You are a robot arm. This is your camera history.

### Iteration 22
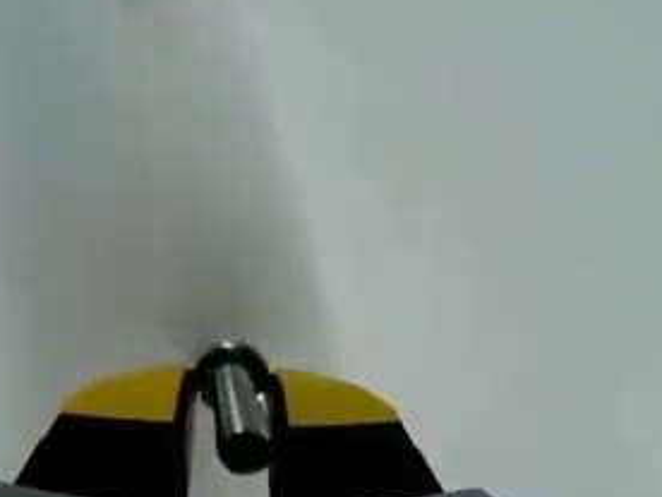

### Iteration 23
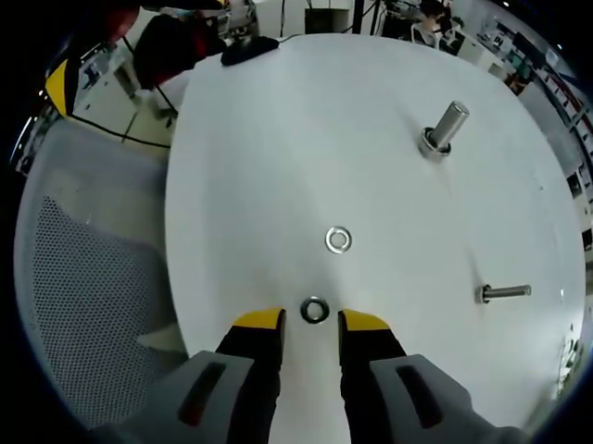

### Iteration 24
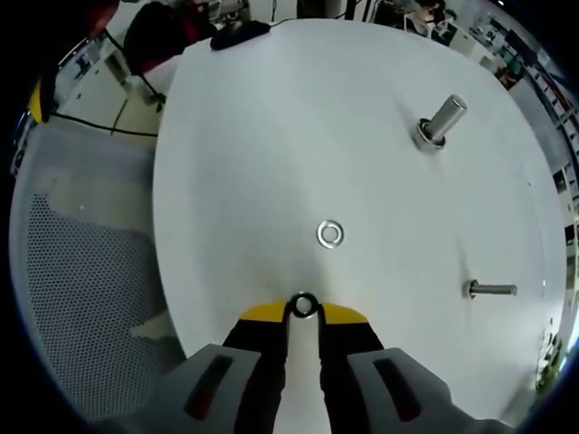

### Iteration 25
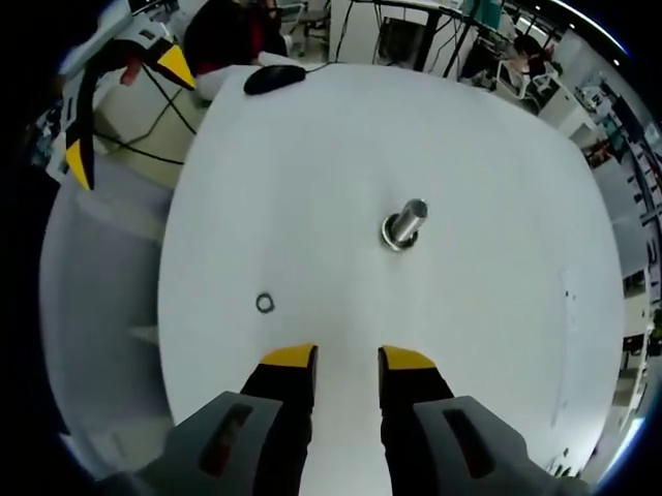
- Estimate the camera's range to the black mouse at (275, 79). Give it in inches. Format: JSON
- {"value_in": 10.5}
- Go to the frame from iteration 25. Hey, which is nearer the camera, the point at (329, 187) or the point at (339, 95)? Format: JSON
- {"value": "point at (329, 187)"}
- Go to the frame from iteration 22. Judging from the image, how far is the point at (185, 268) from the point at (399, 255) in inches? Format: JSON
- {"value_in": 2.4}
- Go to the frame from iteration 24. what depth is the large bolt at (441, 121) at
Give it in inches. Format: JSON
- {"value_in": 4.4}
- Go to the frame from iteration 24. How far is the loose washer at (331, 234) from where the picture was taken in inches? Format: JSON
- {"value_in": 5.2}
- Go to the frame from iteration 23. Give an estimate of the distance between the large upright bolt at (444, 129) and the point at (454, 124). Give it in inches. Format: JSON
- {"value_in": 0.5}
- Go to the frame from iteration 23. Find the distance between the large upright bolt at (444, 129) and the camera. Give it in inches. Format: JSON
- {"value_in": 4.9}
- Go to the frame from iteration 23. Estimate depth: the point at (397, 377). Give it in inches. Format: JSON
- {"value_in": 1.9}
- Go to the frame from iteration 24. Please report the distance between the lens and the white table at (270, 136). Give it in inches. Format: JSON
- {"value_in": 5.9}
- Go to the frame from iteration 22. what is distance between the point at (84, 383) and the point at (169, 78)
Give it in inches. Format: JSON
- {"value_in": 3.5}
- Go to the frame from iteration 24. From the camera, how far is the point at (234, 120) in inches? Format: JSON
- {"value_in": 6.1}
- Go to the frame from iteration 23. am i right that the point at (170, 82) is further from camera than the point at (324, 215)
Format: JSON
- {"value": true}
